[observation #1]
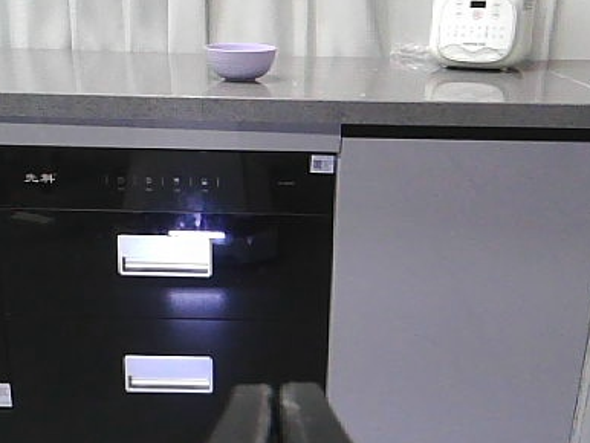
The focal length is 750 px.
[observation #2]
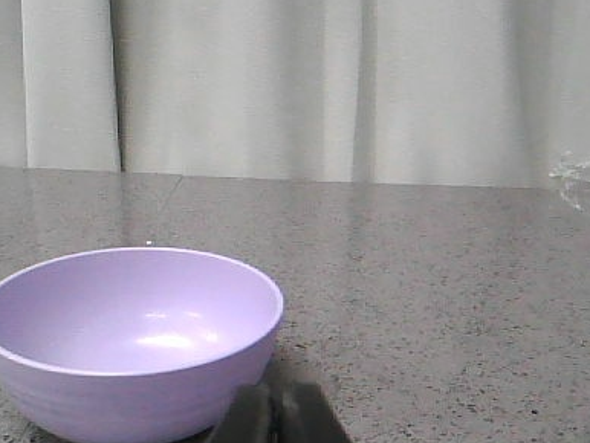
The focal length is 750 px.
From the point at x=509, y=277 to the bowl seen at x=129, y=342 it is 28 cm.
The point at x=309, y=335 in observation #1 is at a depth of 137 cm.
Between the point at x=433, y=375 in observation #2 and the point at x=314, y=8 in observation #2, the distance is 44 cm.
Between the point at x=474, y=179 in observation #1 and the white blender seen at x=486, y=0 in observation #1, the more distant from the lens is the white blender seen at x=486, y=0 in observation #1.
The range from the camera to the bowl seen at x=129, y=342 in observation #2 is 38 cm.
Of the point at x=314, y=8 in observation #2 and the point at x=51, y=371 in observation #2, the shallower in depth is the point at x=51, y=371 in observation #2.
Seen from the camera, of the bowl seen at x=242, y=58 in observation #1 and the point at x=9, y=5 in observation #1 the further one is the point at x=9, y=5 in observation #1.
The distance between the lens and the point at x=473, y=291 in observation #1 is 133 cm.
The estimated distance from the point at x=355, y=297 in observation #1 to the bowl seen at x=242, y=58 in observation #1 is 46 cm.
